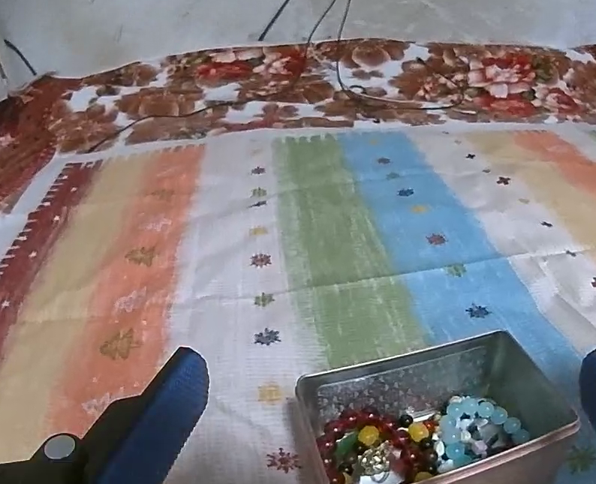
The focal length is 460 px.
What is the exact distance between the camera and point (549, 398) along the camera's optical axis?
0.757ft

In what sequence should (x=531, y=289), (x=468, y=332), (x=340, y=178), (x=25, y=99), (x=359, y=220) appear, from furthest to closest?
(x=25, y=99) > (x=340, y=178) > (x=359, y=220) > (x=531, y=289) > (x=468, y=332)

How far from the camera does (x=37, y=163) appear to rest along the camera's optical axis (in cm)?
75.1

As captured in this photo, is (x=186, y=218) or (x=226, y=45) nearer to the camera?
(x=186, y=218)

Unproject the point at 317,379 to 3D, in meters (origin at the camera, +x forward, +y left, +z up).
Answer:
(0.262, -0.009, -0.080)

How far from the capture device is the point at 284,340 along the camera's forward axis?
1.240ft

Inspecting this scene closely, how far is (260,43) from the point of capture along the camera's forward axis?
3.667 ft

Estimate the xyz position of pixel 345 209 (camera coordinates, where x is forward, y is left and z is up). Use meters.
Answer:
(0.555, -0.057, 0.039)

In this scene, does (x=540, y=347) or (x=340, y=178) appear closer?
(x=540, y=347)

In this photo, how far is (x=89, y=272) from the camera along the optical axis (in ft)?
1.550

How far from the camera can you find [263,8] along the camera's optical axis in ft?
3.522

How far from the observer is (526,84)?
0.952m

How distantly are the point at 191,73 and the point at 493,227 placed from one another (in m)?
0.846

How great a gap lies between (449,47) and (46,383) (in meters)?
1.085

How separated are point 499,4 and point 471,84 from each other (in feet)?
1.107

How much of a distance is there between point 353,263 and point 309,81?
654 mm

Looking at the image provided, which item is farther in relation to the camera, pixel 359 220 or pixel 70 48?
pixel 70 48

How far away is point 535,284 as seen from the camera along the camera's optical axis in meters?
0.408

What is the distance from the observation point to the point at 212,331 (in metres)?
0.390

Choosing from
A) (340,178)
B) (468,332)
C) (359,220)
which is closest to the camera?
(468,332)

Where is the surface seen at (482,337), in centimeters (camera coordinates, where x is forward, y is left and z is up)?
(27.4, -11.6, -6.2)

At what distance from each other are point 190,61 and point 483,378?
1052 mm

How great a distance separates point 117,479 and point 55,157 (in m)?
0.843
